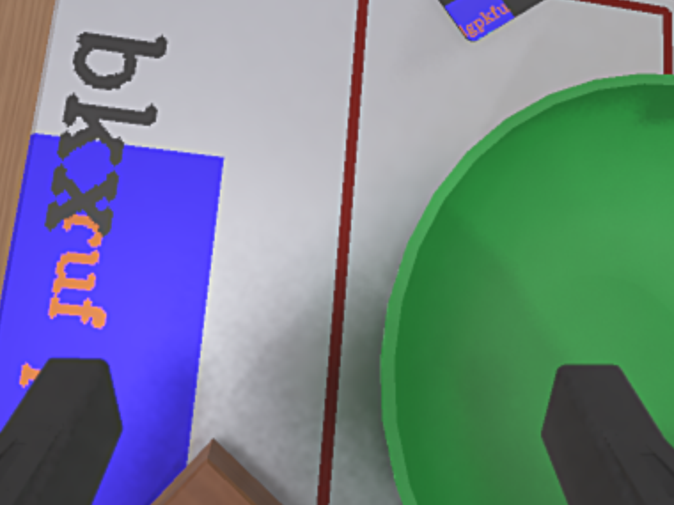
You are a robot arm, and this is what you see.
Determine the lateral and vertical displacement of the end effector required to align it with the surface at (405, 41) in the end effector's frame. Answer in a sentence.
Move 2.4 centimetres right and 3.1 centimetres up.
Determine the lateral and vertical displacement of the end effector required to align it with the surface at (557, 52) in the end effector's frame. Answer in a sentence.
Move 7.8 centimetres right and 2.6 centimetres up.
Fingers closer to the bowl @ (666, 287) or the surface at (222, 254)? Tell me briefly.
Should be the surface at (222, 254).
how much further forward from the jaw tips to the surface at (557, 52)
Tell me briefly.
14.7 centimetres forward.
What's the distance from my viewpoint to the surface at (405, 41)? Tell me briefly.
20.3 centimetres.
